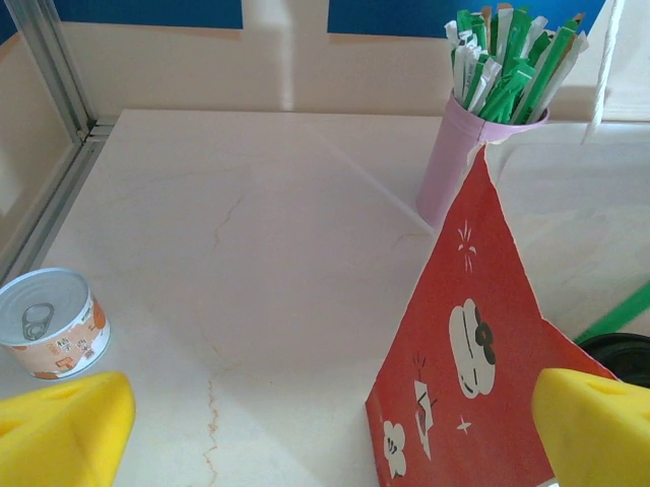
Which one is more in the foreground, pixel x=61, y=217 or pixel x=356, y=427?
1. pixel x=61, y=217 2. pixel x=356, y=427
2.
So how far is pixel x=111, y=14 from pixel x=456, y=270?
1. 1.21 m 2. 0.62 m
2.
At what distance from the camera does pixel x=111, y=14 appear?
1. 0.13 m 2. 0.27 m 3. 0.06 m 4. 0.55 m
4.
